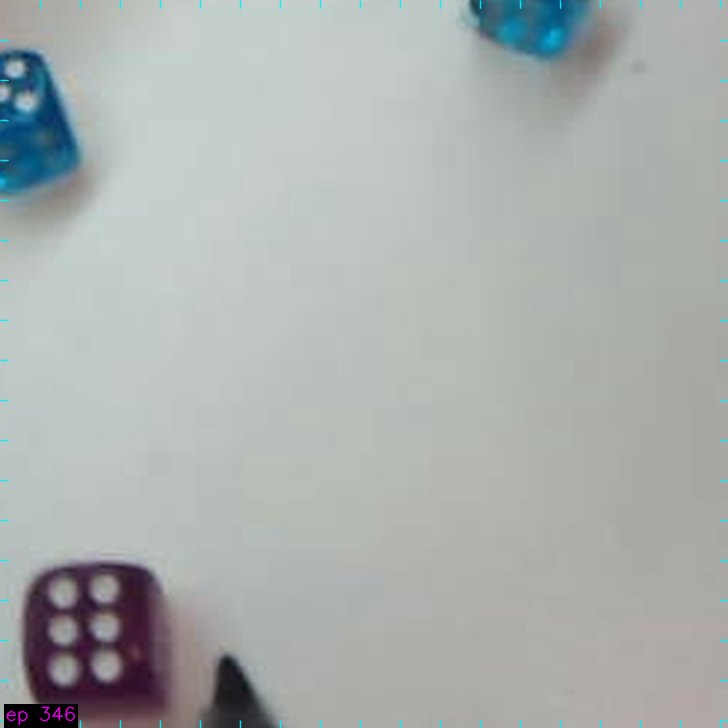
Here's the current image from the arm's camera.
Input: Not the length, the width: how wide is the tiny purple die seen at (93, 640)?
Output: 1.3 cm
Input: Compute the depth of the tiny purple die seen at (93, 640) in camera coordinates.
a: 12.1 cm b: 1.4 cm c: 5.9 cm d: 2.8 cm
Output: a
